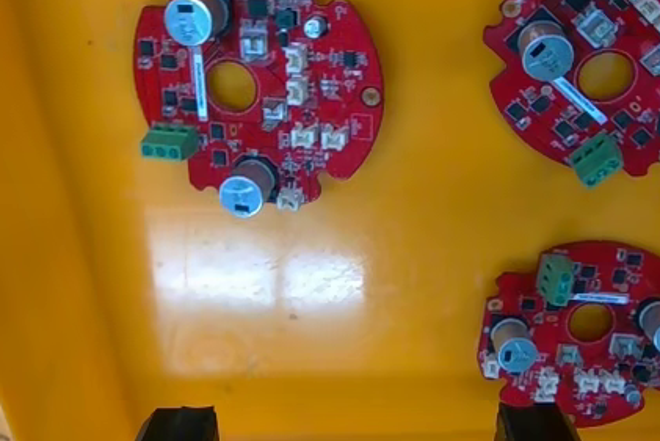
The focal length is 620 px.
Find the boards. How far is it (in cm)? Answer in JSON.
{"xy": [259, 82], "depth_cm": 21.5}
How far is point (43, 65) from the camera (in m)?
0.225
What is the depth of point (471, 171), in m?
0.239
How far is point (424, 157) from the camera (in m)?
0.237
